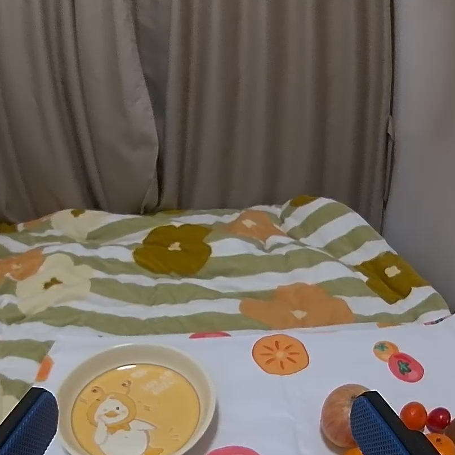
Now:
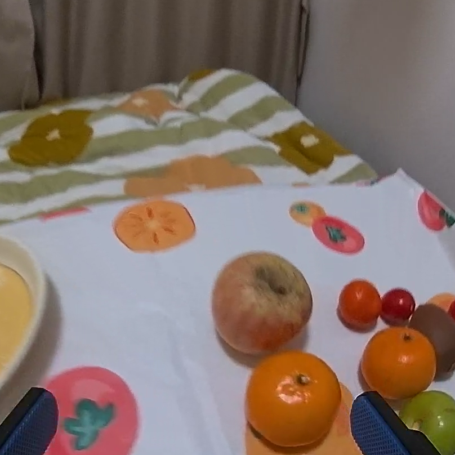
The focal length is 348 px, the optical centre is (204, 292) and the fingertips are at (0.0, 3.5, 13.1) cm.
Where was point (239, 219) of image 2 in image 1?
[339, 354]
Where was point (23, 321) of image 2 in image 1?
[194, 413]
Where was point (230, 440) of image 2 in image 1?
out of view
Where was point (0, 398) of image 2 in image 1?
out of view
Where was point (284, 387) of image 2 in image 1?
out of view
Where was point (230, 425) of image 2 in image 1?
out of view
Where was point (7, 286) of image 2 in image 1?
[176, 386]
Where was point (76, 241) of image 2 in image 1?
[225, 360]
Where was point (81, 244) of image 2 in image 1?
[229, 363]
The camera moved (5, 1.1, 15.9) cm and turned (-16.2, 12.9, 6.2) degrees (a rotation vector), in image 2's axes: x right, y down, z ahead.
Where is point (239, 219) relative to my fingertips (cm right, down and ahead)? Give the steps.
In image 1: (339, 354)
Lens distortion: too large to triangulate
Estimated depth ≈ 36.1 cm
Right of the camera ≈ 3.7 cm
Down from the camera ≈ -7.8 cm
From the fingertips = (right, down, depth) − fingertips = (3.7, -7.8, 36.1) − (0.0, 3.5, 13.1) = (3.7, -11.3, 23.0) cm
Between the fingers? no
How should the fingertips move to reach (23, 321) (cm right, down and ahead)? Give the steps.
In image 1: (194, 413)
Lens distortion: too large to triangulate
Estimated depth ≈ 25.5 cm
Right of the camera ≈ -14.8 cm
Down from the camera ≈ 2.4 cm
From the fingertips = (right, down, depth) − fingertips = (-14.8, 2.4, 25.5) − (0.0, 3.5, 13.1) = (-14.8, -1.1, 12.4) cm
Between the fingers? no
